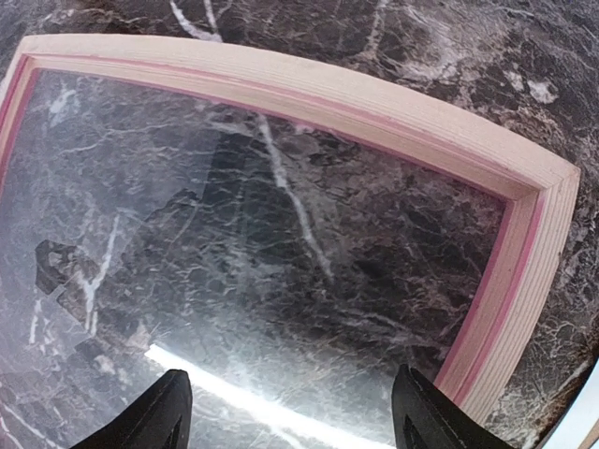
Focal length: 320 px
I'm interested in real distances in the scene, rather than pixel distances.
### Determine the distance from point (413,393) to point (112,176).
15.9 cm.

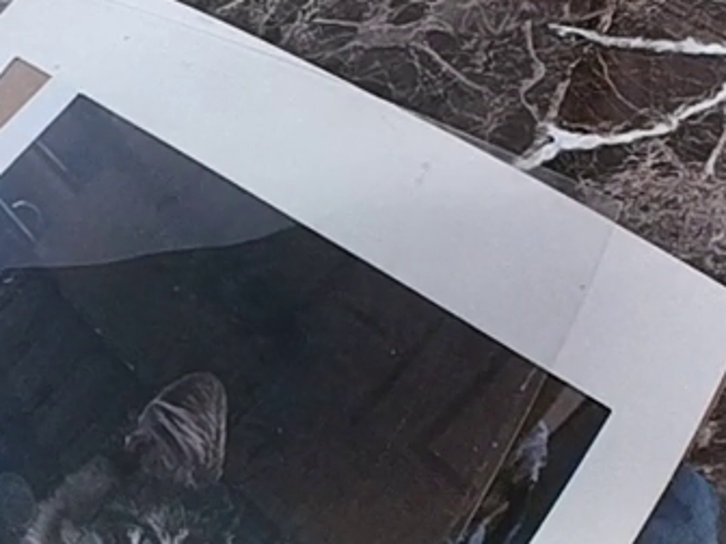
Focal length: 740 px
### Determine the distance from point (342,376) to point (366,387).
0.8 cm.

